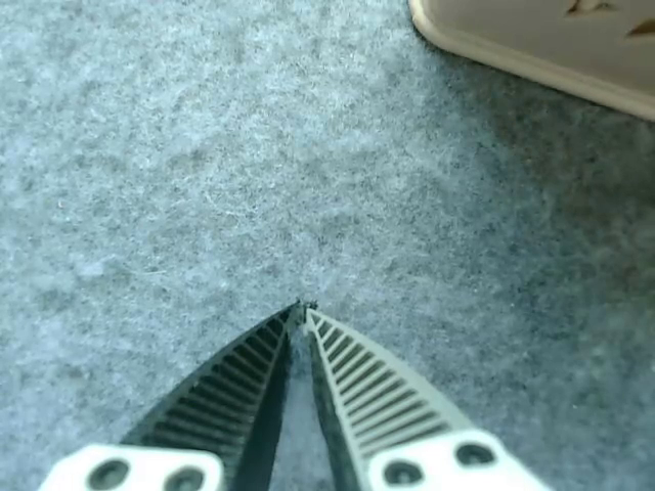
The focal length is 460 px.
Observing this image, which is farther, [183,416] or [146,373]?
[146,373]

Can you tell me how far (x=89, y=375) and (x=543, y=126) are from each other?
0.157 m

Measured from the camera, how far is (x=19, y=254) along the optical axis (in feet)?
0.480

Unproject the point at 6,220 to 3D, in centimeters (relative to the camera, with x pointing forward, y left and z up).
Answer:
(14.8, 10.3, 0.8)

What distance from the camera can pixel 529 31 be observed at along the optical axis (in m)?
0.127

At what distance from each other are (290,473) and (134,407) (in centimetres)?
5.0

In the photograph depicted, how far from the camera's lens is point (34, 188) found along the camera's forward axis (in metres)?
0.148

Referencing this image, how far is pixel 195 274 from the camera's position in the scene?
142mm

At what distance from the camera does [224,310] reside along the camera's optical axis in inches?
5.54

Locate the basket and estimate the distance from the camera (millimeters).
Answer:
(532, 46), 132 millimeters

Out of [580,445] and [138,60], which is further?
[138,60]

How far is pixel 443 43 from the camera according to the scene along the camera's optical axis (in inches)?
5.60

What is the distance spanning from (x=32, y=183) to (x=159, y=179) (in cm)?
4.2

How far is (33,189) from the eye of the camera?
0.487ft

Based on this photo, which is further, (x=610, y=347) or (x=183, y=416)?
(x=610, y=347)

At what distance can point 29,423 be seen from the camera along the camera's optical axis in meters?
0.141

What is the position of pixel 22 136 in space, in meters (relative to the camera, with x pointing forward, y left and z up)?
(0.151, 0.099, 0.035)

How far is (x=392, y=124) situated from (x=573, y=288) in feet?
0.236
